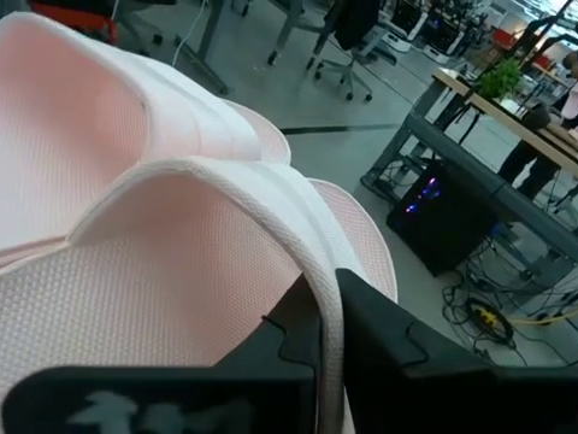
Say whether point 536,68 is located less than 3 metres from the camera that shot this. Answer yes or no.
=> yes
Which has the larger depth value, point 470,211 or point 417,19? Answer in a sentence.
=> Between point 470,211 and point 417,19, the greater distance from the camera belongs to point 417,19.
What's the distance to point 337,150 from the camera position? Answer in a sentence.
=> Looking through the camera, point 337,150 is about 2.9 metres away.
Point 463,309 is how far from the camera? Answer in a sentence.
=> The distance between the lens and point 463,309 is 2.1 metres.
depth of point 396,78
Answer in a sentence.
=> Point 396,78 appears at a camera distance of 4.4 metres.
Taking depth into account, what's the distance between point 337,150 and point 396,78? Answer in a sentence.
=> The actual distance between point 337,150 and point 396,78 is close to 2.0 metres.
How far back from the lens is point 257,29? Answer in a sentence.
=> The depth at point 257,29 is 4.0 metres.
